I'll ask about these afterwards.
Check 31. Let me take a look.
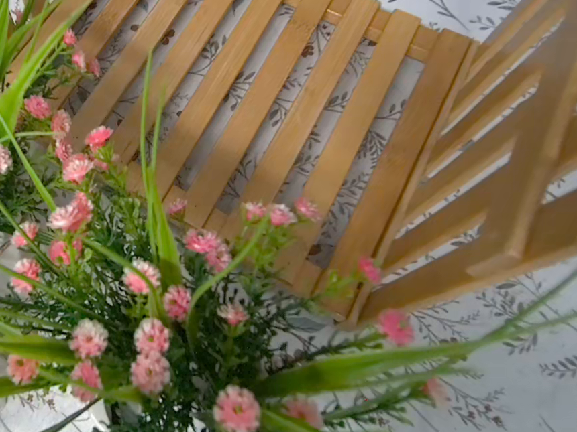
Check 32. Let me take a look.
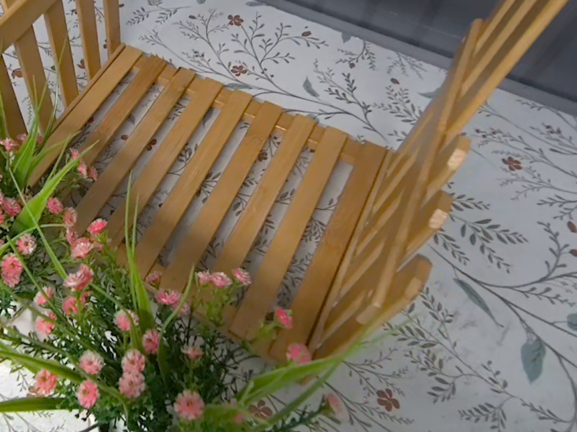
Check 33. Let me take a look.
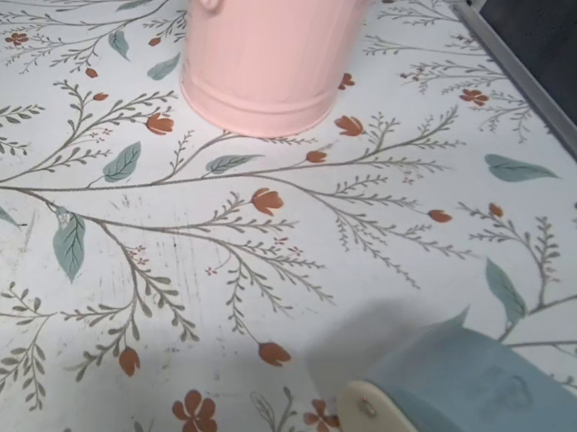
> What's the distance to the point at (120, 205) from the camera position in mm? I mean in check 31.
140
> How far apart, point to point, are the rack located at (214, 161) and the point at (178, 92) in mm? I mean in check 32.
88
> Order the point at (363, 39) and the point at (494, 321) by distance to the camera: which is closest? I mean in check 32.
point at (494, 321)
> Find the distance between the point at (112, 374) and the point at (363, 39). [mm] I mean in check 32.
476
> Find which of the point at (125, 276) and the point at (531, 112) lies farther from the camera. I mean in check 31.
point at (531, 112)
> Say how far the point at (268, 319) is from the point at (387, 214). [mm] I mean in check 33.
86
